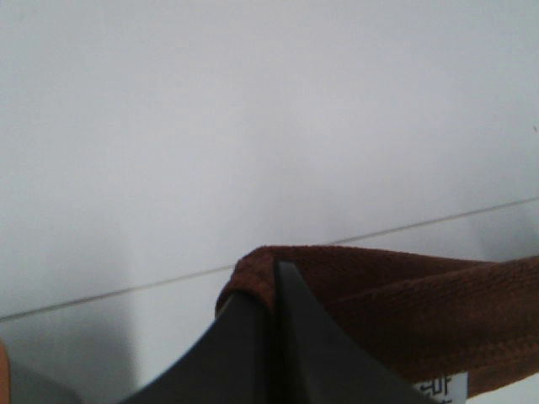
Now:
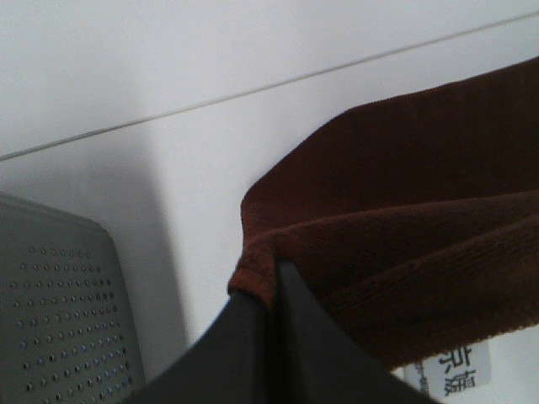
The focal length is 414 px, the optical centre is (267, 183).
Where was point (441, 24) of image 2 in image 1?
[373, 239]
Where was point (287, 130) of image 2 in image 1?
hidden
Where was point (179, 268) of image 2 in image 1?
out of view
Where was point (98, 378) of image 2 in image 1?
out of view
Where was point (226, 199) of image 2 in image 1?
hidden
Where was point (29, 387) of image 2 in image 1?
out of view
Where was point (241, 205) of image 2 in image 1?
hidden
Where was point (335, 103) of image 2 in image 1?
hidden
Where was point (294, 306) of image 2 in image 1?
on the gripper
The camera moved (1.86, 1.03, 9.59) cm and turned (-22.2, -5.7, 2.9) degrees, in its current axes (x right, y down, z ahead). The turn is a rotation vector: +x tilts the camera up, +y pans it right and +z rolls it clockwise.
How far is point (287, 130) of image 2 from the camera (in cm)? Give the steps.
Same point in image 1: hidden, so can't triangulate
Estimated depth ~ 36.5 cm
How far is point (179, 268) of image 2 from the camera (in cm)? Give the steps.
Same point in image 1: out of view, so can't triangulate
Estimated depth ~ 35.2 cm
